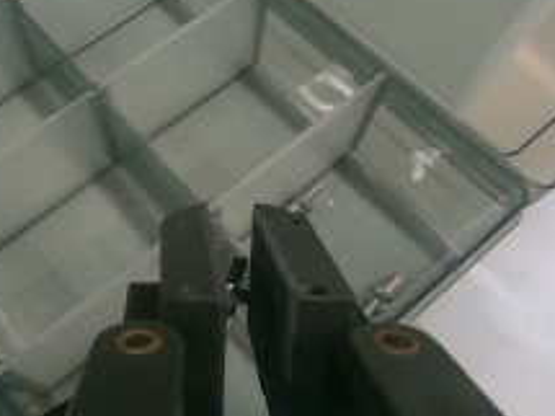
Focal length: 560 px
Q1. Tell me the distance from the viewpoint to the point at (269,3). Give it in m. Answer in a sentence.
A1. In this image, the depth of the point at (269,3) is roughly 0.182 m.

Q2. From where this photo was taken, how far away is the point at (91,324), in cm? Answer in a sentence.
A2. The camera is separated from the point at (91,324) by 12.9 cm.

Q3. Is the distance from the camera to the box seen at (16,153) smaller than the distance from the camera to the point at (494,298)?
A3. Yes

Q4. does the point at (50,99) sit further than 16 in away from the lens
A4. No

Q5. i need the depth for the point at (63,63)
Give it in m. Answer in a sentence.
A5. In camera coordinates, the point at (63,63) has a depth of 0.160 m.

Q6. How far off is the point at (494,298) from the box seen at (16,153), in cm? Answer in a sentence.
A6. Taking depth into account, the box seen at (16,153) and the point at (494,298) are 14.7 cm apart.

